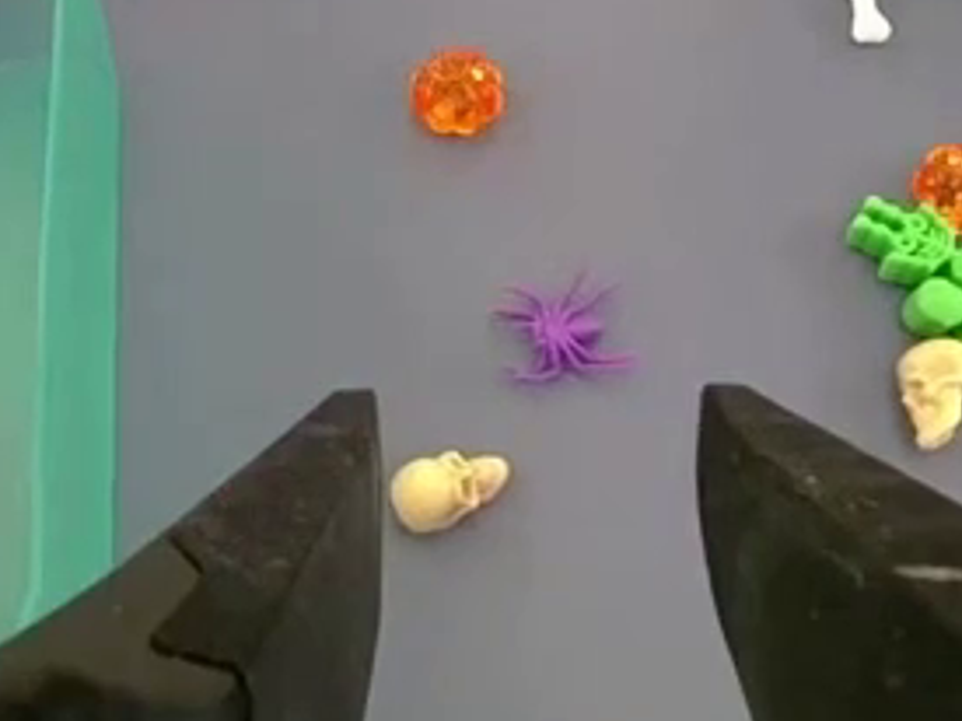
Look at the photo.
Operator: From the camera's view, which way should the cream skull not be slid if it is meant to get closer to the green skeleton sideways: left or right?
Robot: left
Operator: If you widened the canvas to add room next to the green skeleton on the side away from the loose orange pumpkin, which edge would you extend, left or right?
Robot: right
Operator: Pushing a blind up over this picture from the bottom, which disappears first: the green skeleton or the loose orange pumpkin?
Robot: the green skeleton
Operator: Scanning upward from the bottom edge of the image, which of the cream skull or the loose orange pumpkin do you hit first?
Robot: the cream skull
